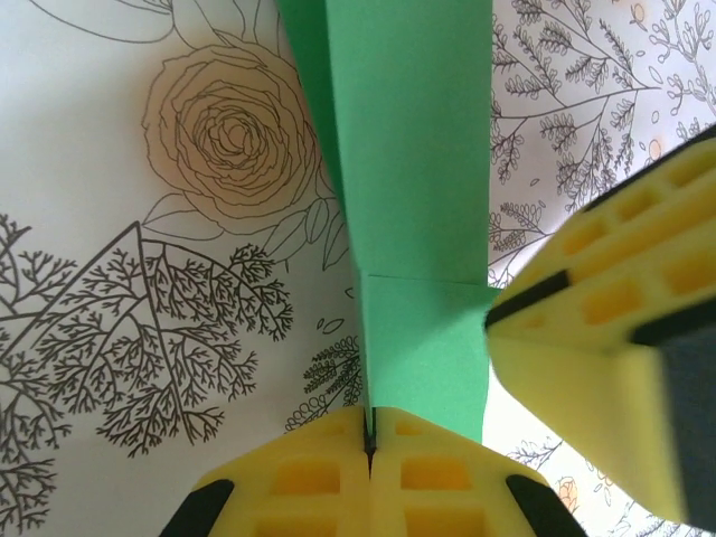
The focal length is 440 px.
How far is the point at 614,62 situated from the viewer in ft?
0.55

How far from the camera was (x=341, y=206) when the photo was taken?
11.0 centimetres

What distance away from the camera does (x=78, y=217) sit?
0.270ft

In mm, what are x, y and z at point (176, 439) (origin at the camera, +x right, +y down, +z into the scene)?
(-39, 36, 92)

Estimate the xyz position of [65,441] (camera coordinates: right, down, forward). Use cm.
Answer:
(-5.6, 3.3, 8.2)

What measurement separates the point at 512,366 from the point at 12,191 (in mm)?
100

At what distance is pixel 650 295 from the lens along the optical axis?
2.60 inches

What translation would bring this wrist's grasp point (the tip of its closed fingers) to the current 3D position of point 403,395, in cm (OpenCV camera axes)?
(0.9, -0.1, 2.2)

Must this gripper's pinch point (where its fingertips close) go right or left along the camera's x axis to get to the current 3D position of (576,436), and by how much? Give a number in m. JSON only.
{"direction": "right", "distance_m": 0.037}

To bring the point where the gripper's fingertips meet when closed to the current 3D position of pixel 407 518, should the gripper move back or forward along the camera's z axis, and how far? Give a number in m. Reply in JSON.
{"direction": "back", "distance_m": 0.038}

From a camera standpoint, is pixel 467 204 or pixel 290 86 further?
pixel 467 204

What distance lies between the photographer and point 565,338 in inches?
2.85

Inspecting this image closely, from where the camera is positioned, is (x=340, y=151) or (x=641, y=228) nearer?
(x=641, y=228)

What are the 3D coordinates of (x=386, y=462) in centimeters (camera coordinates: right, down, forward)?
(0.4, 3.0, 6.7)

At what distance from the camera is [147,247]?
0.289 ft

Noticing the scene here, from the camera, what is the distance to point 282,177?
4.02 inches

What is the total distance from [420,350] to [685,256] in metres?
0.07

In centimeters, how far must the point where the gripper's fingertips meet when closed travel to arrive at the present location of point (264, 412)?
2.5

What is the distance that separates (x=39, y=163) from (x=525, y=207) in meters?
0.13

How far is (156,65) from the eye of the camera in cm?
8.8

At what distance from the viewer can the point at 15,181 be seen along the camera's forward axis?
7.8 centimetres

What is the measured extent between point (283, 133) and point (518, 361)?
0.236ft

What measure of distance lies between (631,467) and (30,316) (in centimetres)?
10.7

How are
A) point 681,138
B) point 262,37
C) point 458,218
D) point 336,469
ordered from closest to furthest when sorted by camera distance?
1. point 336,469
2. point 262,37
3. point 458,218
4. point 681,138

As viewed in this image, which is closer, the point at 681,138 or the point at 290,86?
the point at 290,86

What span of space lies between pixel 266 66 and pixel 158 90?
0.03 m

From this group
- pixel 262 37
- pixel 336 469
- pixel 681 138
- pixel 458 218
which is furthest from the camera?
pixel 681 138
